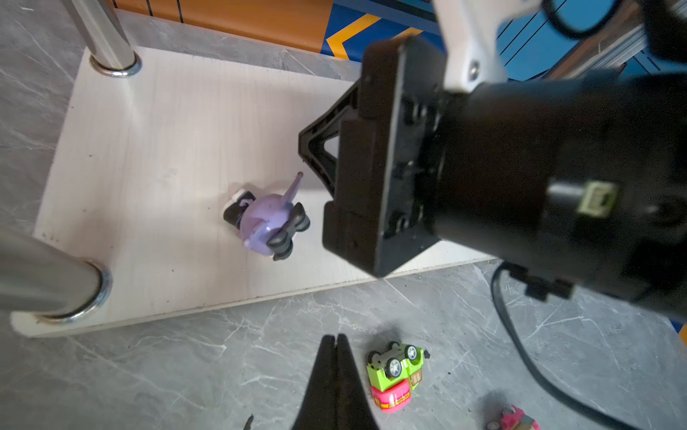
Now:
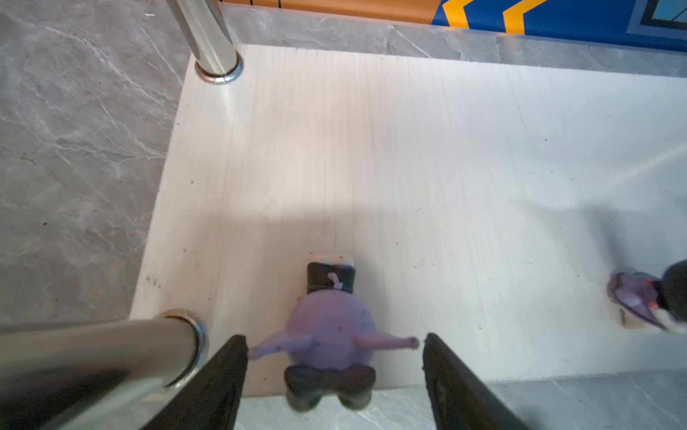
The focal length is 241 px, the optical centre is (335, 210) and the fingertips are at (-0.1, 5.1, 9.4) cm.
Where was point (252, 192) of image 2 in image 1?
[152, 163]
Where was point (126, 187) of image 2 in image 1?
[2, 177]
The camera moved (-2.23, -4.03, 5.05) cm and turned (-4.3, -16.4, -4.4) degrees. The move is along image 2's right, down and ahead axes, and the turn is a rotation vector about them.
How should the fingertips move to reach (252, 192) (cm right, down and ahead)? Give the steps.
Same point in image 1: (152, 163)
Lens distortion: small
Without the rotation = (152, 163) rotated by (4.3, 16.4, 4.4) degrees = (245, 143)
Shift in y = 143 - 192 = -49 px
Pixels from centre = 143 - 210 = -67 px
Depth = (focal length * move down - pixels from centre * move ahead) / shift = (241 * (-4.03) - (-67) * 5.05) / (-49) = (-971.23 - (-338.35)) / (-49) = -632.88 / (-49) = 12.9 cm
Right of the camera = (x - centre x) * depth / focal length = (252 - 335) * 12.9 / 241 = -4.4 cm
Down from the camera = (y - centre y) * depth / focal length = (192 - 210) * 12.9 / 241 = -1.0 cm
From the fingertips = (right, down, depth) - fingertips = (-4.4, -1.0, 12.9) - (-0.1, 5.1, 9.4) = (-4.3, -6.1, 3.5) cm
Would the fingertips close on that exact spot? no
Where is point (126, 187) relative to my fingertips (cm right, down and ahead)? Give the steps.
Same point in image 1: (2, 177)
Lens distortion: small
Without the rotation = (2, 177) rotated by (4.3, 16.4, 4.4) degrees = (149, 152)
Shift in y = 152 - 187 = -35 px
Pixels from centre = 152 - 210 = -58 px
Depth = (focal length * move down - pixels from centre * move ahead) / shift = (241 * (-4.03) - (-58) * 5.05) / (-35) = (-971.23 - (-292.9)) / (-35) = -678.33 / (-35) = 19.4 cm
Right of the camera ~ -16.8 cm
Down from the camera ~ -1.7 cm
From the fingertips = (right, down, depth) - fingertips = (-16.8, -1.7, 19.4) - (-0.1, 5.1, 9.4) = (-16.7, -6.8, 10.0) cm
Would the fingertips close on that exact spot? no
